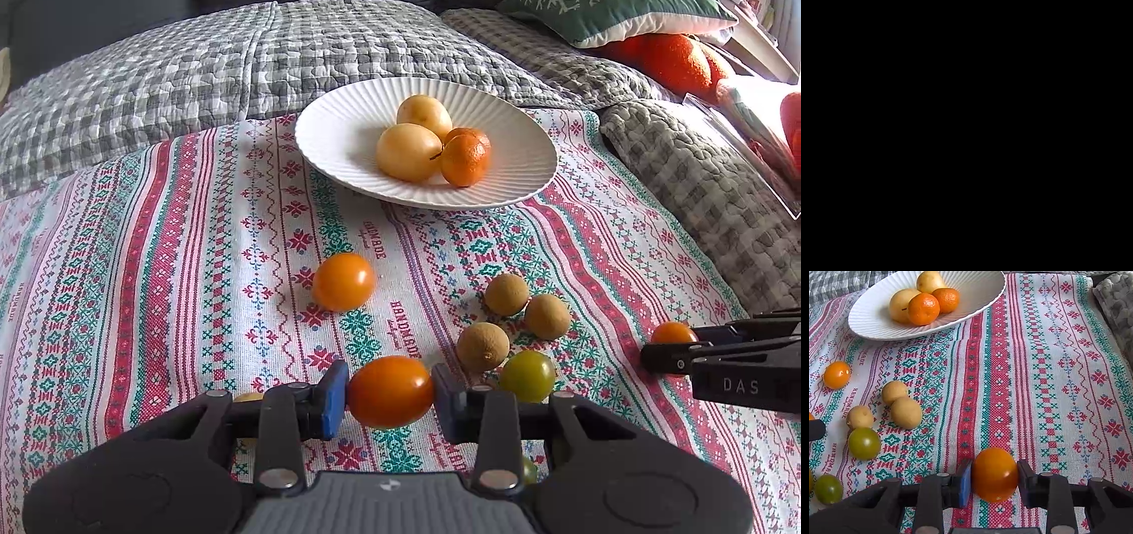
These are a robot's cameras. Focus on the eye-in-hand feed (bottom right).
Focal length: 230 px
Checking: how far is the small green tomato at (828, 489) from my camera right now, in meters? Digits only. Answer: 0.15
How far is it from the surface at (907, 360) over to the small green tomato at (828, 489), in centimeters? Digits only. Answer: 15
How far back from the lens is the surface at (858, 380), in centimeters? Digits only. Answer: 24
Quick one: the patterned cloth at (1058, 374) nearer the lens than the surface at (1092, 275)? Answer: yes
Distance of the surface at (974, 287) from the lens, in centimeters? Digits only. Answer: 29
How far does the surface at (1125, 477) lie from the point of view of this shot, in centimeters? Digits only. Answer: 14
